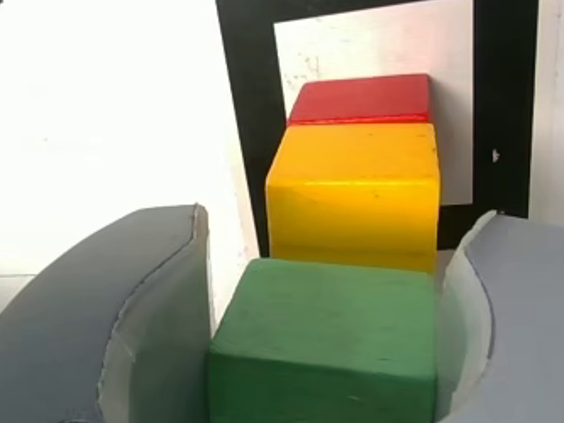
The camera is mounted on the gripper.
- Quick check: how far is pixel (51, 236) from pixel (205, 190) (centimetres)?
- It's about 7.5 cm.
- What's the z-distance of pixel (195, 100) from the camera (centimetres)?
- 24.0 cm, roughly.
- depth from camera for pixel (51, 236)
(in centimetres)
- About 27.6 cm from the camera.
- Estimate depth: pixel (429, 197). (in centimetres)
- The camera is 15.6 cm from pixel (429, 197).
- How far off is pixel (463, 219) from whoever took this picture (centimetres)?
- Looks like 24.6 cm.
